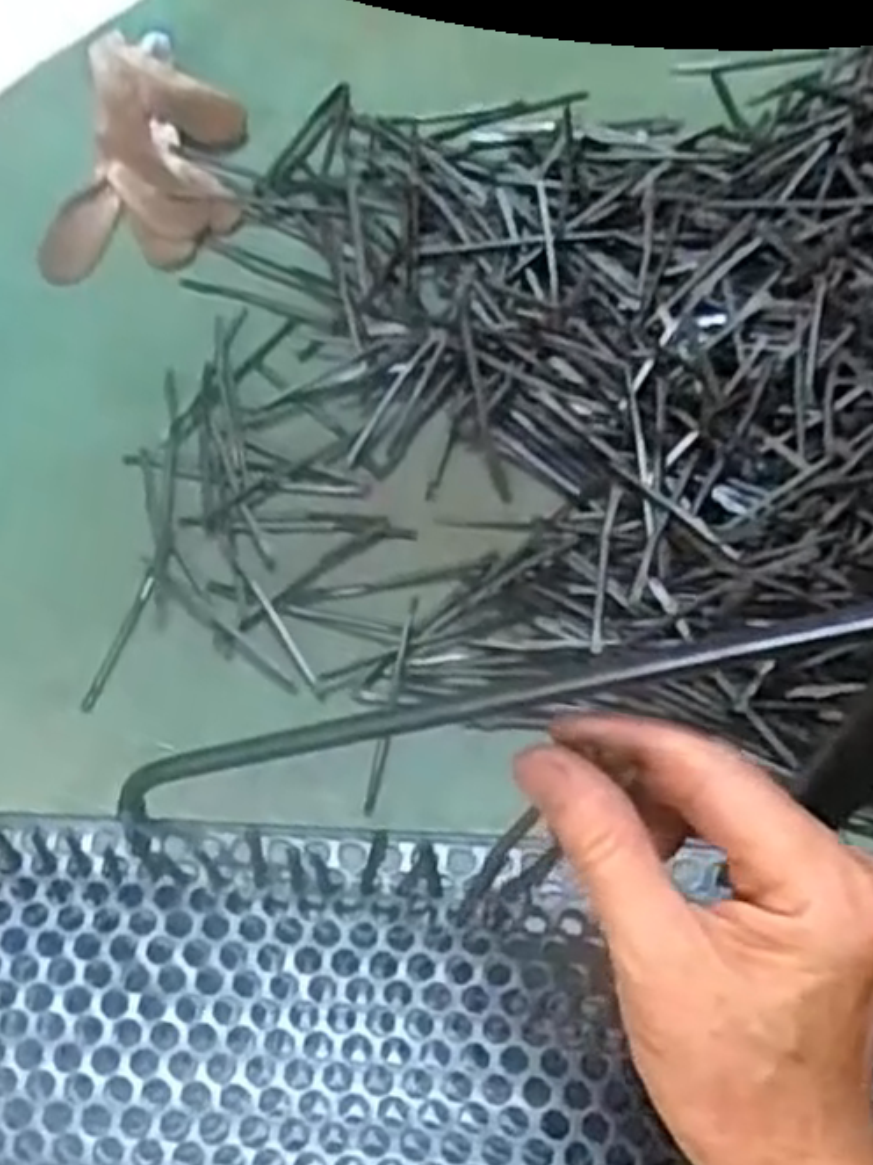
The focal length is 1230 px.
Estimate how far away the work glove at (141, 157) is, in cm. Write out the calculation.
Edge pixels: (160, 35), (162, 271)
True size: about 13.1 cm
Size in the image = sqrt((162 - 160)^2 + (271 - 35)^2) = 236 px
Depth = focal length * true size / size in the image = 1230 * 13.1 / 236 = 68.3 cm
